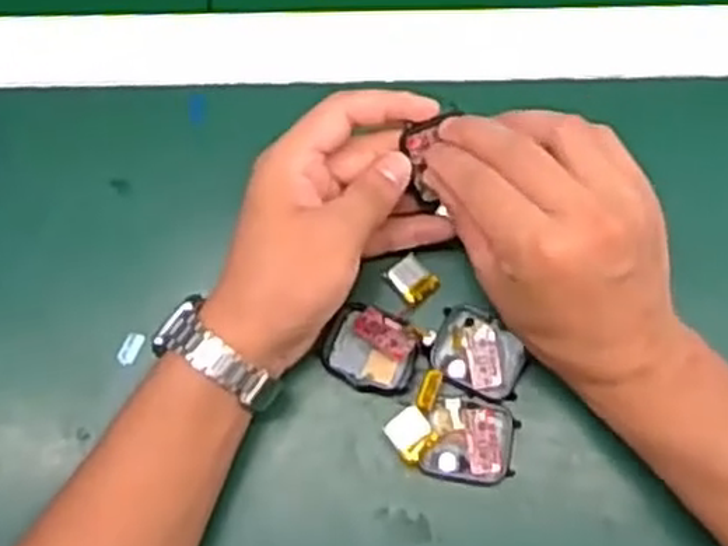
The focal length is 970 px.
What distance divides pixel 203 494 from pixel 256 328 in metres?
0.08

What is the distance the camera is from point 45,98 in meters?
0.50

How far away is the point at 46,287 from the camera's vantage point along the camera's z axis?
0.49 m

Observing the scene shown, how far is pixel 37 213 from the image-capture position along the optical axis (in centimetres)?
49.3

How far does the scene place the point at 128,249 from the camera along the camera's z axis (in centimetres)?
49.3

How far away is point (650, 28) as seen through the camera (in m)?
0.51

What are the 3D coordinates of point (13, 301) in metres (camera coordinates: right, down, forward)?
(-0.175, 0.014, 0.484)

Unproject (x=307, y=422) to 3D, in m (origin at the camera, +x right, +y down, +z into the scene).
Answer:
(-0.027, 0.072, 0.466)

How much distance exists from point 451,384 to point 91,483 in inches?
6.54

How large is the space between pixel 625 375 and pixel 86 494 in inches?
9.09

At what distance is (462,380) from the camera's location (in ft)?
1.49

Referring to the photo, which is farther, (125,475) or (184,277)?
(184,277)

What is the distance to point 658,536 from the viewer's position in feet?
1.44

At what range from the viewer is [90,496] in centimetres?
40.3

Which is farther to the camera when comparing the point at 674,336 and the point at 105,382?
the point at 105,382

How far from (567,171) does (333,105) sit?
0.11 meters

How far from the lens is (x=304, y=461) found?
0.46 m

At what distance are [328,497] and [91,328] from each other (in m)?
0.14

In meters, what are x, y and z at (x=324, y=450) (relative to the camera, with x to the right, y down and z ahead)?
(-0.019, 0.084, 0.461)

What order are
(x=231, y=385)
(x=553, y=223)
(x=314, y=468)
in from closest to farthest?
1. (x=553, y=223)
2. (x=231, y=385)
3. (x=314, y=468)

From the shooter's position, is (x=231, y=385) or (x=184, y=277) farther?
(x=184, y=277)

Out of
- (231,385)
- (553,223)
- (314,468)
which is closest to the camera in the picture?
(553,223)

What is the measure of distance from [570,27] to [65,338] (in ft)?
1.01
